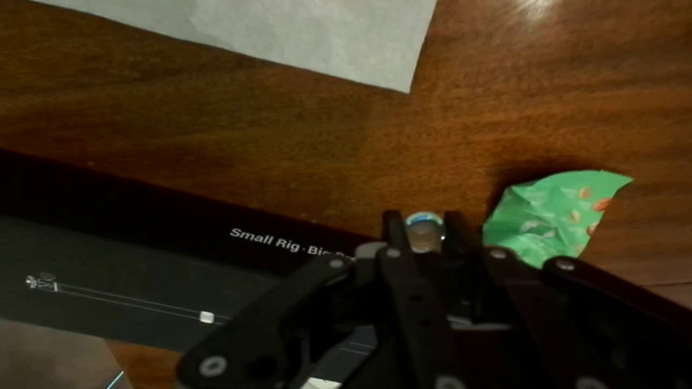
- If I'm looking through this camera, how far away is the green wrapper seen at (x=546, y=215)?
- About 9.9 inches from the camera.
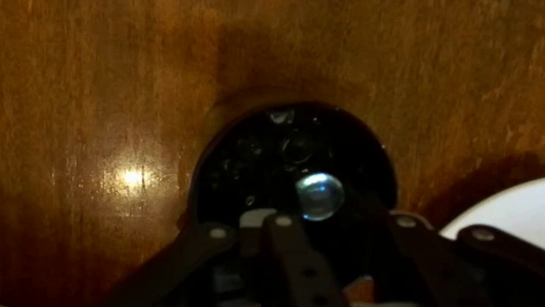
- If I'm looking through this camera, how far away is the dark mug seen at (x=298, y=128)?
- About 6.8 inches from the camera.
